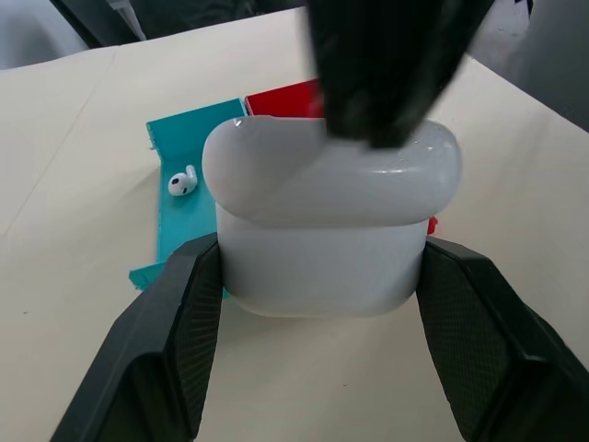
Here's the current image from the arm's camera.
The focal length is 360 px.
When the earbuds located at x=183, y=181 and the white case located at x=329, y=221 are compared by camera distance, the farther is the earbuds.
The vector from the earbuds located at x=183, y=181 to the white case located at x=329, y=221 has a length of 209 mm.
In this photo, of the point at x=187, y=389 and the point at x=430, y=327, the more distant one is the point at x=430, y=327.
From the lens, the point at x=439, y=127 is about 76 mm away.
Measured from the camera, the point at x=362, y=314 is 87 mm away.
